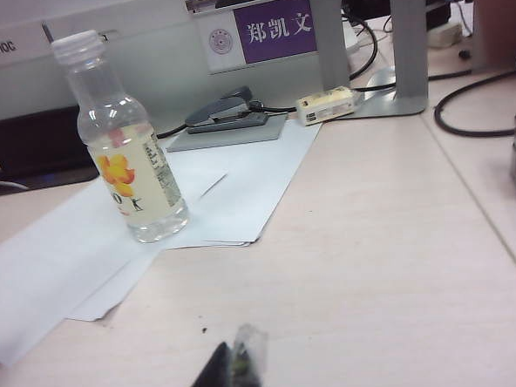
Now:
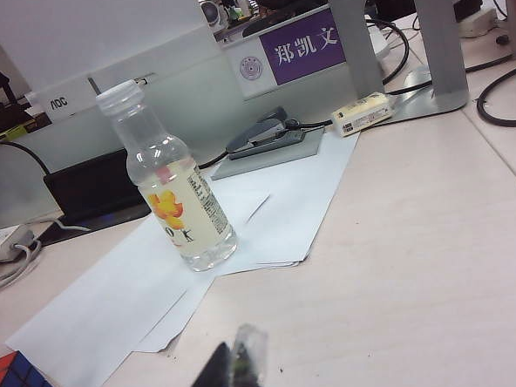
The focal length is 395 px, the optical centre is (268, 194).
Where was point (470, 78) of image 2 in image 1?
[430, 85]
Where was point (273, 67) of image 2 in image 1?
[243, 44]
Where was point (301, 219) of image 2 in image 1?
[256, 201]
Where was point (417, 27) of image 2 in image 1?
[387, 29]
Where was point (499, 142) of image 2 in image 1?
[451, 149]
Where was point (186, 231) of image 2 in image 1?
[135, 199]
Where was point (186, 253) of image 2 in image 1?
[133, 222]
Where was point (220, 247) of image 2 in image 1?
[169, 221]
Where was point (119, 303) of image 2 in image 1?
[54, 268]
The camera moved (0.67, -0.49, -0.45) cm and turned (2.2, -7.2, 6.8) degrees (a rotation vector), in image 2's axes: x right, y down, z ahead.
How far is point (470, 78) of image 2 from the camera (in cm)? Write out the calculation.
Match in image 1: (430, 85)
Lens distortion: small
With the camera's turn undone = (430, 85) rotated by (-2.2, 7.2, -6.8) degrees = (475, 73)
Parallax in x = 475 - 470 = 5 px, too small to triangulate
Estimated depth ~ 58.9 cm
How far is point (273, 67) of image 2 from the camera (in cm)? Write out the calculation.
Match in image 1: (243, 44)
Lens distortion: small
With the camera's turn undone = (243, 44) rotated by (-2.2, 7.2, -6.8) degrees = (276, 62)
Parallax in y = 62 - 67 = -5 px, too small to triangulate
Estimated depth ~ 62.2 cm
